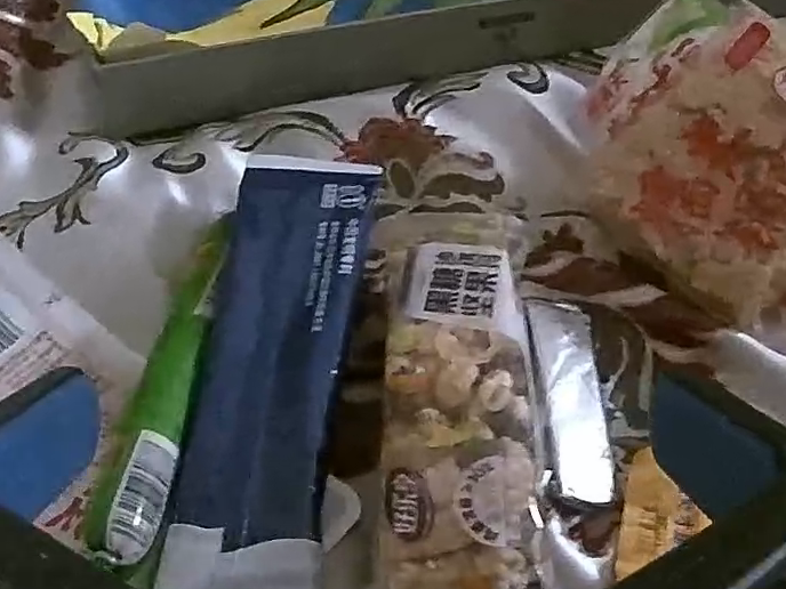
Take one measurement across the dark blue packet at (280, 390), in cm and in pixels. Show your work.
Real size ≈ 3.5 cm
Edge pixels: (198, 378), (332, 398)
Size in pixels = sqrt((332 - 198)^2 + (398 - 378)^2) = 135 px
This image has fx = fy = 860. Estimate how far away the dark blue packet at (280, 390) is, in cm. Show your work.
Distance from the camera = focal length * real size / size in pixels = 860 * 3.5 / 135 = 22.3 cm
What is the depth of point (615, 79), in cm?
30.6
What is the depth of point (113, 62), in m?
0.322
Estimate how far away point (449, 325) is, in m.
0.218
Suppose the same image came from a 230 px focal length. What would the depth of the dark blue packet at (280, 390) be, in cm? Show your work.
Distance from the camera = focal length * real size / size in pixels = 230 * 3.5 / 135 = 6.0 cm
